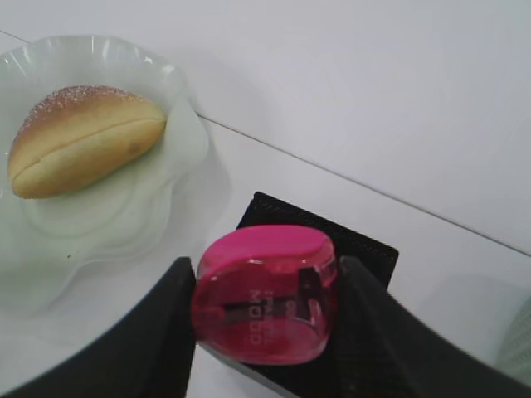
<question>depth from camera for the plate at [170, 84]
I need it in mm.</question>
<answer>Around 328 mm</answer>
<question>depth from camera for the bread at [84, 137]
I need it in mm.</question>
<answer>Around 287 mm</answer>
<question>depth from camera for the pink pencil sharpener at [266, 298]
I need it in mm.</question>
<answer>Around 107 mm</answer>
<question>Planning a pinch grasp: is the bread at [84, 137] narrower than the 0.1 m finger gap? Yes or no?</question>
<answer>Yes</answer>
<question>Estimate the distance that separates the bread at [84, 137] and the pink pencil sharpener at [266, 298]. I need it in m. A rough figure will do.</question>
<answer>Around 0.23 m</answer>
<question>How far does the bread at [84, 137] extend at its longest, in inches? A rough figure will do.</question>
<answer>Around 4 in</answer>
